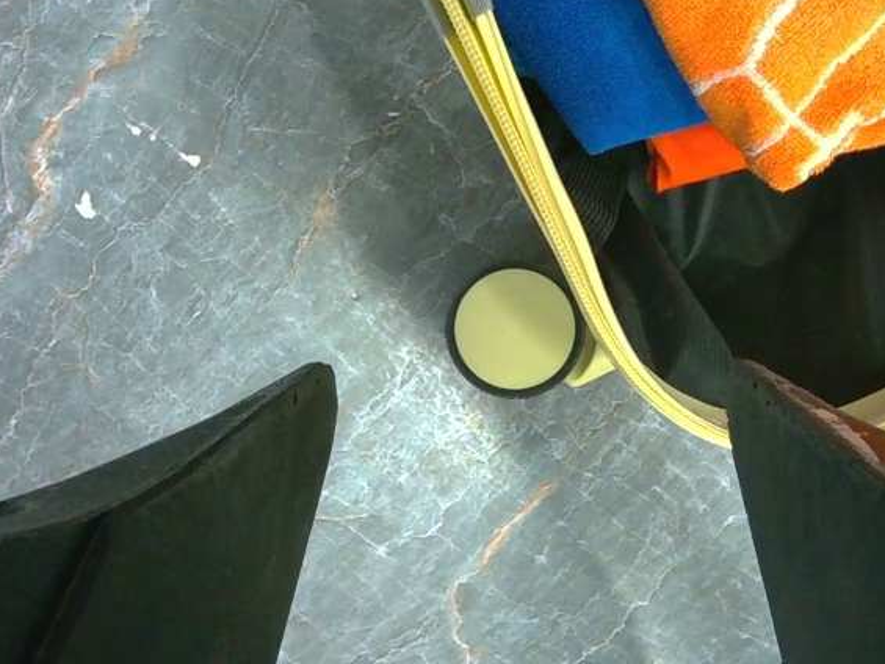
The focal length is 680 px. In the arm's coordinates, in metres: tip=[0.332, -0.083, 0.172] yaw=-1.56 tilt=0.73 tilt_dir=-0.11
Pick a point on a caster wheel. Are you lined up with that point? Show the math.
Caster wheel: at (514, 320)
Spot straight below the gripper: (500, 293)
Error right in the picture ≈ 0.006 m
Error up in the picture ≈ -0.010 m
Picture right, in the arm's axes = (cos(yaw), sin(yaw)) = (cos(-1.56), sin(-1.56)) = (0.011, -1.000)
Picture up, in the arm's axes = (-sin(yaw), cos(yaw)) = (1.000, 0.011)
Move = error right × picture right + error up × picture up = 0.006 × (0.011, -1.000) + (-0.010) × (1.000, 0.011) = (-0.010, -0.006) m
Goal = tip + move = (0.332, -0.083) + (-0.010, -0.006) = (0.322, -0.089) m
Distance to move = √((-0.010)² + (-0.006)²) = 0.012 m
Lined up (within 0.02 m)? 0.012 < 0.02, so yes
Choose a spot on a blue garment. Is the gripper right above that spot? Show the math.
Blue garment: at (588, 49)
Spot straight below the gripper: (500, 293)
Error right in the picture ≈ 0.029 m
Error up in the picture ≈ 0.086 m
Picture right, in the arm's axes = (cos(yaw), sin(yaw)) = (cos(-1.56), sin(-1.56)) = (0.011, -1.000)
Picture up, in the arm's axes = (-sin(yaw), cos(yaw)) = (1.000, 0.011)
Move = error right × picture right + error up × picture up = 0.029 × (0.011, -1.000) + 0.086 × (1.000, 0.011) = (0.086, -0.028) m
Goal = tip + move = (0.332, -0.083) + (0.086, -0.028) = (0.418, -0.111) m
Distance to move = √(0.086² + (-0.028)²) = 0.090 m
Lined up (within 0.02 m)? 0.090 ≥ 0.02, so no
